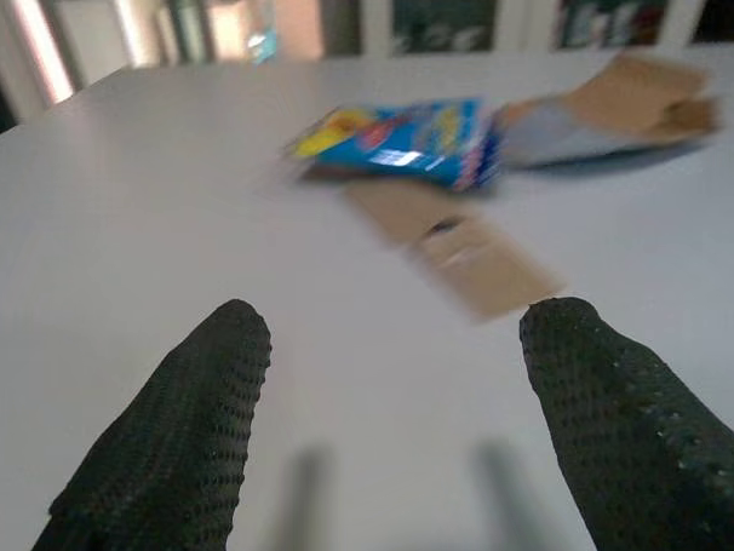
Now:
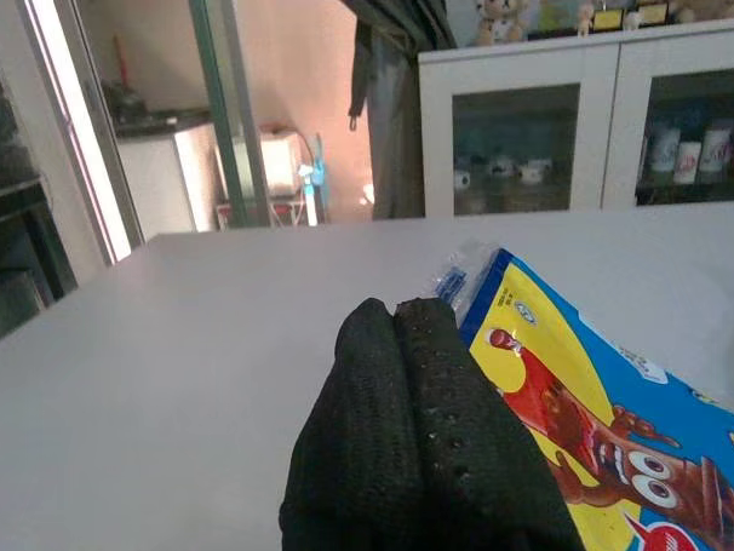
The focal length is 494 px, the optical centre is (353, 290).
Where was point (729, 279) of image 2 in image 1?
[570, 89]
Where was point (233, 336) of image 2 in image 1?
[189, 120]
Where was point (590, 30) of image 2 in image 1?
out of view
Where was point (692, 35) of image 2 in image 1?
out of view
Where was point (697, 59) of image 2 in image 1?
out of view
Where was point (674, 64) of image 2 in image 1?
out of view
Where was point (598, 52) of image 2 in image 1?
out of view
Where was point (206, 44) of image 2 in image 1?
out of view
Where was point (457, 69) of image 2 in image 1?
out of view
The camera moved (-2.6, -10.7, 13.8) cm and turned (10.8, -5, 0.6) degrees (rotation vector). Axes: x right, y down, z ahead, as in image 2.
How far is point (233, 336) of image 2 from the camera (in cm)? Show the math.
Match in image 1: (189, 120)
Lens distortion: small
Without the rotation = (189, 120) rotated by (-10.8, 5, -0.6) degrees = (241, 223)
Disparity in y = 223 - 336 = -113 px
Pixels from centre = 223 - 290 = -67 px
Depth = (focal length * move down - pixels from centre * move ahead) / disparity = (494 * (-10.7) - (-67) * 13.8) / (-113) = (-5285.8 - (-924.6)) / (-113) = -4361.2 / (-113) = 38.6 cm
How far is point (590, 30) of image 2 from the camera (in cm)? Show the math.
Match in image 1: out of view, so can't triangulate
Depth: about 98.8 cm
